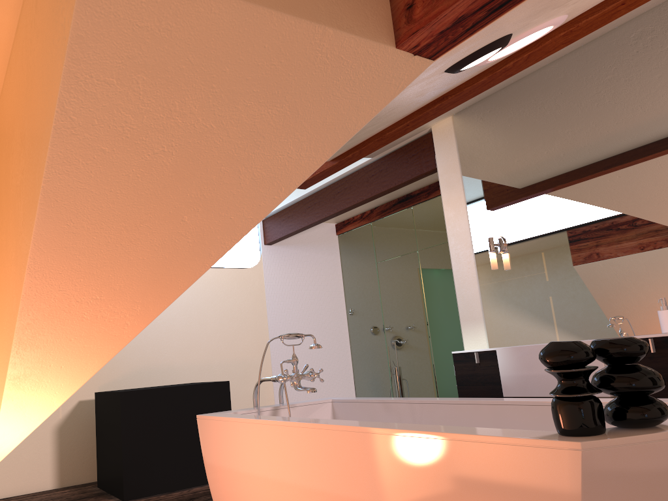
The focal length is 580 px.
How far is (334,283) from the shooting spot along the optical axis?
22.7 ft

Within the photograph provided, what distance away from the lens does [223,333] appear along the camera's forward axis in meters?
6.00

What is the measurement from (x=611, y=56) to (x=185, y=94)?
282 cm

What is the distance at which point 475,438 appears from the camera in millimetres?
1407

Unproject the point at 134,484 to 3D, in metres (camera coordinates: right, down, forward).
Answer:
(-1.46, 1.54, 4.21)

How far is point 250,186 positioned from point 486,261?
104 inches

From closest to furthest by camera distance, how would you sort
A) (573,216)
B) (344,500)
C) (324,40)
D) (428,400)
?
(324,40) < (344,500) < (428,400) < (573,216)

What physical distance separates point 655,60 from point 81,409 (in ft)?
16.4

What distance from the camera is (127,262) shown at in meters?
1.56

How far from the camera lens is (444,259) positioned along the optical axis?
5.62m

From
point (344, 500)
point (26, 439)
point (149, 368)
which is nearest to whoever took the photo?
point (344, 500)

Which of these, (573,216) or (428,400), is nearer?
(428,400)

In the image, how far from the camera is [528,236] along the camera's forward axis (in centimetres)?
358

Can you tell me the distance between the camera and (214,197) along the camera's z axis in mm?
1489

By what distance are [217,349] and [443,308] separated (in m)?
2.32

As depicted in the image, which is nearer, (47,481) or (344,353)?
(47,481)

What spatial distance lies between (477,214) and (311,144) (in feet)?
8.72

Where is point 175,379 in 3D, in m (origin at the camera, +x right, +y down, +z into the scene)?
(-1.54, 1.03, 5.63)

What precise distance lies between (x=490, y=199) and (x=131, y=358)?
3584 mm

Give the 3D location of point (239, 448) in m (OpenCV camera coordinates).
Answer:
(-0.41, 0.75, 2.48)

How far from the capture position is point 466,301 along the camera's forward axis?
13.2 feet

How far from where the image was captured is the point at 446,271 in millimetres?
5594
